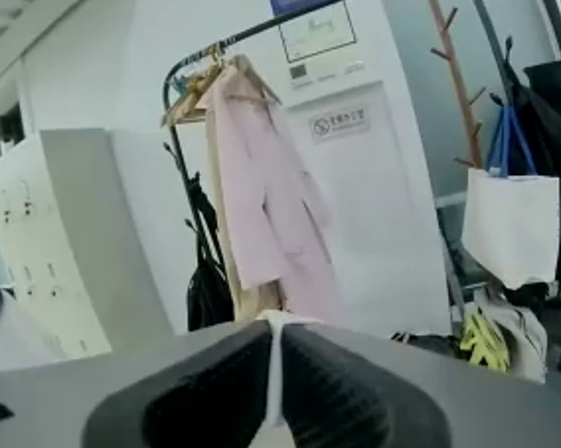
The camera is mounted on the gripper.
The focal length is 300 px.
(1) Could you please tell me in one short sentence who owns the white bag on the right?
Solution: I'm sorry, but I can't tell who owns the bag from the photo.
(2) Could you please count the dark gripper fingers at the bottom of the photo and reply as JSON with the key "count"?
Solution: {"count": 2}
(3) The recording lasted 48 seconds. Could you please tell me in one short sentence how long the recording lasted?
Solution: The recording lasted 48 seconds.
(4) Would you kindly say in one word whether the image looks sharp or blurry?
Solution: Blurry
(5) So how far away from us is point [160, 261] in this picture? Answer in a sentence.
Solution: Point [160, 261] is at a depth of 5.5 feet.
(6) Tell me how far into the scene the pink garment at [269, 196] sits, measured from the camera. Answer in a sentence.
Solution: Along the camera's viewing axis, the pink garment at [269, 196] is 2.5 feet out.
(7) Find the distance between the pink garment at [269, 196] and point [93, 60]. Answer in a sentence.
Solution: The 3D distance between the pink garment at [269, 196] and point [93, 60] comes to 5.0 feet.
